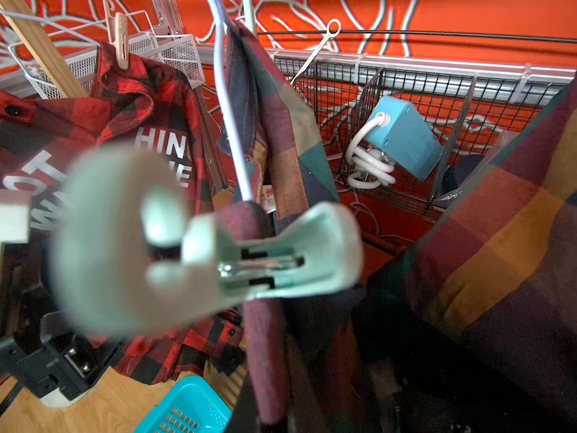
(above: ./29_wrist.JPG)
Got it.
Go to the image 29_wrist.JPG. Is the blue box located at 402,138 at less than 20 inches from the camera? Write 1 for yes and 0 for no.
1
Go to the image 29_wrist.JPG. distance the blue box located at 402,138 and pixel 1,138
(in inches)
Looks like 16.6 inches.
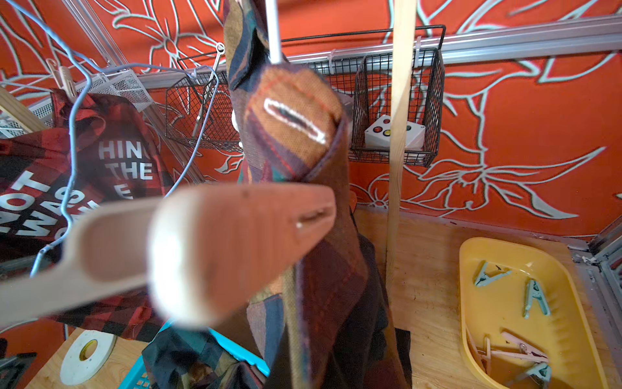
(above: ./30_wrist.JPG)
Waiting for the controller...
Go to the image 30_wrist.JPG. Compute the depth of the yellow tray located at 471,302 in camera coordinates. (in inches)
I'd say 17.2 inches.
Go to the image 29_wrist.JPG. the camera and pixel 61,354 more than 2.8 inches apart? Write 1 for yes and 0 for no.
1
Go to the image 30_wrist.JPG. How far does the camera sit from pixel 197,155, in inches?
33.6 inches, roughly.
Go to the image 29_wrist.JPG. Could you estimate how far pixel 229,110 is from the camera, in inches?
The depth is 4.1 inches.
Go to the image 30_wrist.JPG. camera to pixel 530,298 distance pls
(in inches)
16.3 inches from the camera.
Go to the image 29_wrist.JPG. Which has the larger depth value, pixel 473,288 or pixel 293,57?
Pixel 293,57, I'd say.
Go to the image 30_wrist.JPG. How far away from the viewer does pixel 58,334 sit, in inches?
I'd say 23.4 inches.
